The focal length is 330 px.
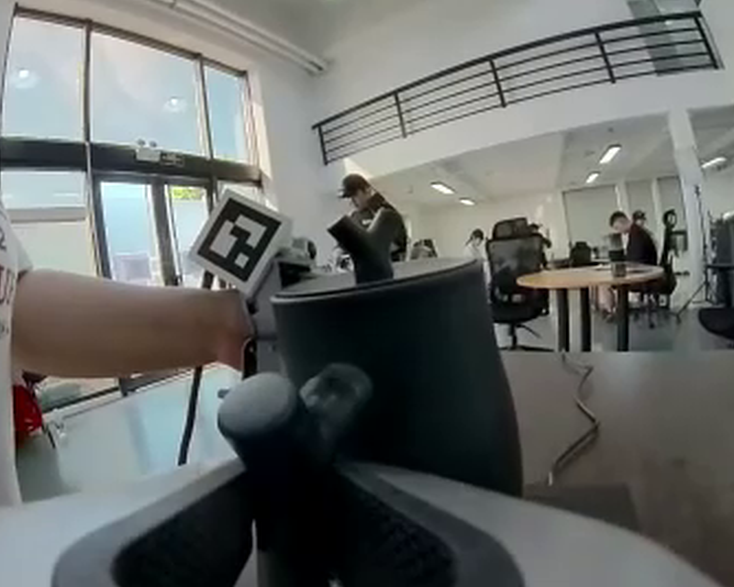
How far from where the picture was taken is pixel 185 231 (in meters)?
3.355

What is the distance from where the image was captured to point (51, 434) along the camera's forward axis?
163.3cm

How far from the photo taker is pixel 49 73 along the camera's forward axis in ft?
6.333

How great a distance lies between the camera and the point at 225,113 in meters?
3.920

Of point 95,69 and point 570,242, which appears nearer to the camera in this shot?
point 95,69

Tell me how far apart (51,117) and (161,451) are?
314.6cm

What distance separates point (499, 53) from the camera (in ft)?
12.060

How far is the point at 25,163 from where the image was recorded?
72.12 inches

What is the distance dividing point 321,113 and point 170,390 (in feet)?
15.258

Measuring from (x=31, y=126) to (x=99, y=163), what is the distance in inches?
29.62

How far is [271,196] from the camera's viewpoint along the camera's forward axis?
4.260 m

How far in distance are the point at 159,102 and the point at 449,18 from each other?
3925mm

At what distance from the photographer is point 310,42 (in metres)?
4.779

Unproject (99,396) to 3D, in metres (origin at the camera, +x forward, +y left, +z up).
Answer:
(2.406, 2.467, -0.994)

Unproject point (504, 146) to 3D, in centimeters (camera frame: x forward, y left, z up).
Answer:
(399.3, -176.4, 181.7)

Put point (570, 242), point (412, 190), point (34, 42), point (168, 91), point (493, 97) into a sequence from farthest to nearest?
point (570, 242), point (412, 190), point (493, 97), point (168, 91), point (34, 42)

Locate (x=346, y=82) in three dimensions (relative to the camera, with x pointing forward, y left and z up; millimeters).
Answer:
(4726, 212, 3284)

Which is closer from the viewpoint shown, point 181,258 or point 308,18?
point 181,258

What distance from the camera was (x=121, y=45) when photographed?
2563 mm

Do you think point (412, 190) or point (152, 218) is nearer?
point (152, 218)

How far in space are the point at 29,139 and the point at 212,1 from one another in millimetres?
2732

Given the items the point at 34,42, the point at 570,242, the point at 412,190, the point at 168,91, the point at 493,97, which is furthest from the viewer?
the point at 570,242

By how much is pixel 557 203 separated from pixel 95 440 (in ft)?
27.816
